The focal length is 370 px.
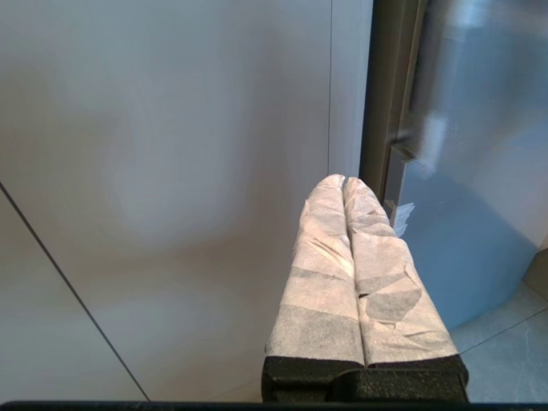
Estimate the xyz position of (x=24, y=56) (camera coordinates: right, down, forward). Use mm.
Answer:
(-255, -153, 407)

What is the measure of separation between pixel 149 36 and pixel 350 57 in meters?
0.28

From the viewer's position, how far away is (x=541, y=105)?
660mm

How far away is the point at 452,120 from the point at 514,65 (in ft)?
0.42

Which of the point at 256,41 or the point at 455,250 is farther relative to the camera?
the point at 455,250

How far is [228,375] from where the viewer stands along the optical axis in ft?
3.15

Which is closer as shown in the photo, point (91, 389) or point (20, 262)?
point (20, 262)

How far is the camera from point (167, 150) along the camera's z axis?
526 mm

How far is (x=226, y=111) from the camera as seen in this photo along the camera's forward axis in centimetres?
52.3

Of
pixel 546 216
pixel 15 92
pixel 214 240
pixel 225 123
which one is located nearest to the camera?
pixel 15 92

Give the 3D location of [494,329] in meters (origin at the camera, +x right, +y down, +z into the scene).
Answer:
(0.753, 0.426, 1.198)

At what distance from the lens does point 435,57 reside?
51.5cm

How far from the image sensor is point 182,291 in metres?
0.71

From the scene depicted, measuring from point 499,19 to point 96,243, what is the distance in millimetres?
669

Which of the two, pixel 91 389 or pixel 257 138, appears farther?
pixel 91 389

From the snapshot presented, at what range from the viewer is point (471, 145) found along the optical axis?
0.65m

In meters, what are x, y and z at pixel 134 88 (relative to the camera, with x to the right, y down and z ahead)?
(-0.166, -0.141, 0.462)

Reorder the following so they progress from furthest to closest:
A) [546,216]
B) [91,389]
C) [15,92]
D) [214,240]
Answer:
1. [546,216]
2. [91,389]
3. [214,240]
4. [15,92]

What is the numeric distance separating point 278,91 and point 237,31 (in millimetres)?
100

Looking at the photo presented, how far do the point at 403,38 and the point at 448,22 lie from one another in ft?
0.21

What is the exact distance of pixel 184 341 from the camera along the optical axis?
802 mm

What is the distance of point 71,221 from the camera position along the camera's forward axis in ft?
1.76

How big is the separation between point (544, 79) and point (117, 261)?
2.593 feet
